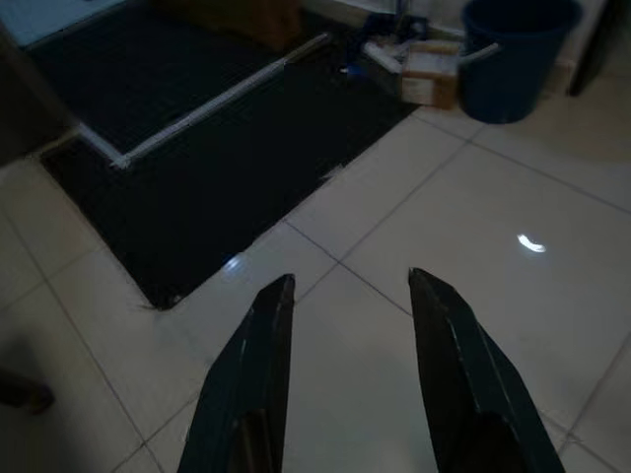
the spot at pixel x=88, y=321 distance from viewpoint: 97.6 centimetres.
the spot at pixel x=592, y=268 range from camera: 88.6 centimetres.
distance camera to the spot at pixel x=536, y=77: 106.4 centimetres.
